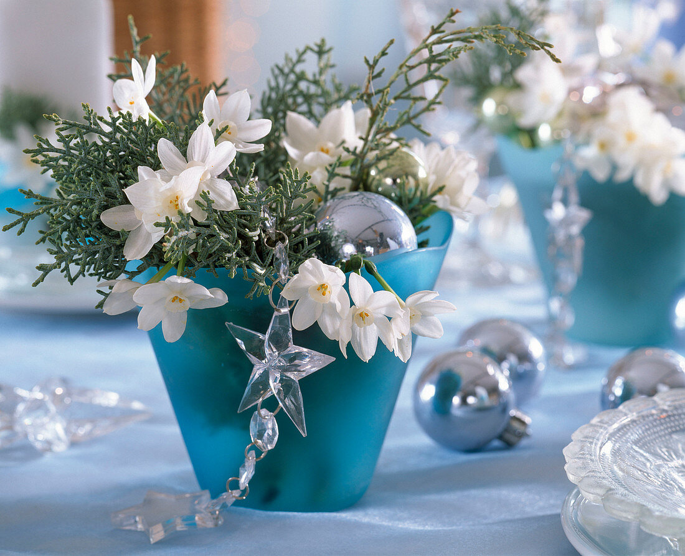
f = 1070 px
Prompt: how far away is the silver christmas ornament at (467,403) from the camera in this shot
Report lengths in centimeters. Format: JSON
Response: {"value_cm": 57.0}

Prompt: If you measured straight from the turquoise glass container at (324,395) to the crystal bead at (264,429) with a ruler, what would you get (centimeters)? Format: JSON
Response: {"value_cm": 3.4}

Prompt: hey which is further back, the beaded crystal garland at (565,259) or the faceted glass star at (278,364)
Format: JSON
Response: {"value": "beaded crystal garland"}

